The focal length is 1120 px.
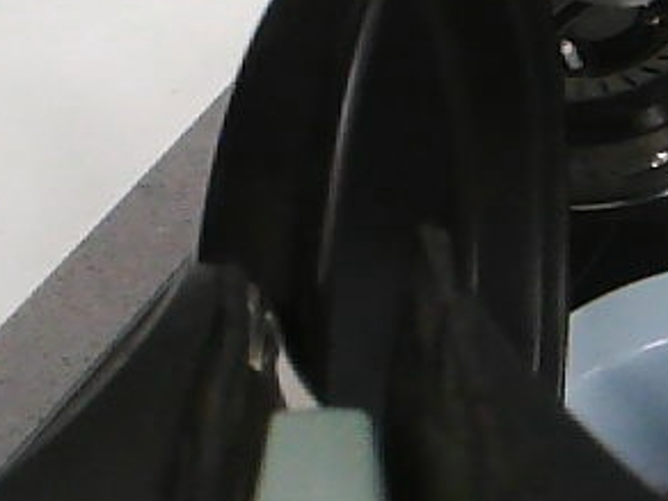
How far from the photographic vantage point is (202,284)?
114 mm

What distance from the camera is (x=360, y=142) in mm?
204

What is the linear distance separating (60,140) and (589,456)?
588mm

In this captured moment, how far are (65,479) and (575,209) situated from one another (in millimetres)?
417

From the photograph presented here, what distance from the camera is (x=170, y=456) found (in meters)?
0.082

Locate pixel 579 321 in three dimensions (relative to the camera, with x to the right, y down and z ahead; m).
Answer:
(0.072, 0.020, 0.337)

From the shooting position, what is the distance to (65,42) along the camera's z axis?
623 millimetres

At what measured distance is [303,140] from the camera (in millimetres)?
140

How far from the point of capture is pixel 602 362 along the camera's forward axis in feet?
1.125

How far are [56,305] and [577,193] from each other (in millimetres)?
308

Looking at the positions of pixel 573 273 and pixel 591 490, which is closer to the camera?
pixel 591 490

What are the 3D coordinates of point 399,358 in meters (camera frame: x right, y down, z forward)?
(0.006, 0.010, 0.113)

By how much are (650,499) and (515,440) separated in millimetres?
10

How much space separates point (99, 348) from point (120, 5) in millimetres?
198

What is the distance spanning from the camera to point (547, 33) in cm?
25.1

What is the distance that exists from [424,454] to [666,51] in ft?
1.354

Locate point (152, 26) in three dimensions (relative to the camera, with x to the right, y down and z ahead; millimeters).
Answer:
(-109, -133, 660)

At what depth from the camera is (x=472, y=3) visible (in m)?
0.232

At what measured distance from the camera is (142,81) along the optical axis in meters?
0.666

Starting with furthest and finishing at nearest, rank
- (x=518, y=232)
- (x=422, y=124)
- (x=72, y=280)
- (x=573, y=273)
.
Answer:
(x=72, y=280), (x=573, y=273), (x=518, y=232), (x=422, y=124)

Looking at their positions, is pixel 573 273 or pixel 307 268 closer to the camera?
pixel 307 268

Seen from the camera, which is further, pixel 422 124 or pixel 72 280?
pixel 72 280

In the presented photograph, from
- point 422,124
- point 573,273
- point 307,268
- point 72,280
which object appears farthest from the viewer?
point 72,280
